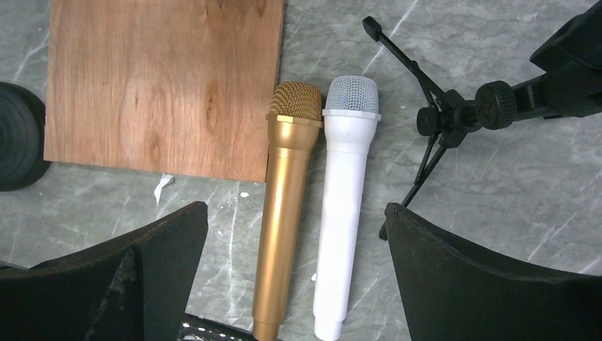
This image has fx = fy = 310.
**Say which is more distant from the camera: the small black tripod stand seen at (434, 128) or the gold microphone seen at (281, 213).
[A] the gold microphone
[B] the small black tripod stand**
A

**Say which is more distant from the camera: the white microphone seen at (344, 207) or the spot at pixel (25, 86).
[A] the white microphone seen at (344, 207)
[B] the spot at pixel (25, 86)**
B

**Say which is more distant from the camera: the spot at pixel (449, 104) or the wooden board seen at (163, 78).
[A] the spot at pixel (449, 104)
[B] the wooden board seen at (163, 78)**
B

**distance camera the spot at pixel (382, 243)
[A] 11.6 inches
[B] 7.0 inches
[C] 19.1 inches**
A

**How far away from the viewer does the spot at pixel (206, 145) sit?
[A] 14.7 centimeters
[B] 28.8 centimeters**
B

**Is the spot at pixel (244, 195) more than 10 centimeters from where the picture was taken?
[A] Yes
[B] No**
A

